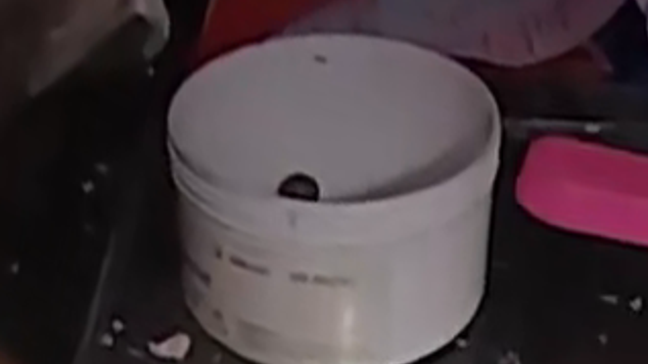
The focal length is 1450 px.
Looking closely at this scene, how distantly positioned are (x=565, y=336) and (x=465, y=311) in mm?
50

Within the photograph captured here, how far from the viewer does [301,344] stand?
0.400m

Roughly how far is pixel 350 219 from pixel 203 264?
0.165 ft

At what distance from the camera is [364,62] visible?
43.9cm

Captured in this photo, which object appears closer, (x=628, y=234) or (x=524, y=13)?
(x=628, y=234)

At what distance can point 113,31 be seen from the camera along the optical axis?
3.541 ft

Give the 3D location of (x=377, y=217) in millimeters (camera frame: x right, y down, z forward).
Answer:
(14, 9, 372)

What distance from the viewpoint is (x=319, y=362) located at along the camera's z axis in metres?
0.403

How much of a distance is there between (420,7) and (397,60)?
0.208m

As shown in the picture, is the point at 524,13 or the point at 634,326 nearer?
the point at 634,326

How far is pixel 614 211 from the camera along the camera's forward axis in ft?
1.307

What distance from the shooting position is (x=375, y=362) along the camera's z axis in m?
0.399

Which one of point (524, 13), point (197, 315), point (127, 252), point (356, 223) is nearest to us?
point (356, 223)

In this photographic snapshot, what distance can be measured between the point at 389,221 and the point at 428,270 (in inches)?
0.69

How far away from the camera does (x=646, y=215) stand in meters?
0.398

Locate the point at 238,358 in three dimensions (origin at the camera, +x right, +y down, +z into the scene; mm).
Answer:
(-25, 51, 415)

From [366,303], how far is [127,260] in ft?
0.362

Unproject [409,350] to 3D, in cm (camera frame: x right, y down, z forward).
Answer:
(2.4, 4.6, 39.7)

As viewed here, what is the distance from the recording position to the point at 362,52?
0.437 meters

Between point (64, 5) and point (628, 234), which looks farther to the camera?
point (64, 5)

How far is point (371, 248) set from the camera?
0.374 metres

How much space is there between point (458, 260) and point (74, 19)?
73.6 centimetres

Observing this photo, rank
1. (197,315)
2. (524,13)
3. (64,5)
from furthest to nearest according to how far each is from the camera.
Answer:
(64,5) → (524,13) → (197,315)
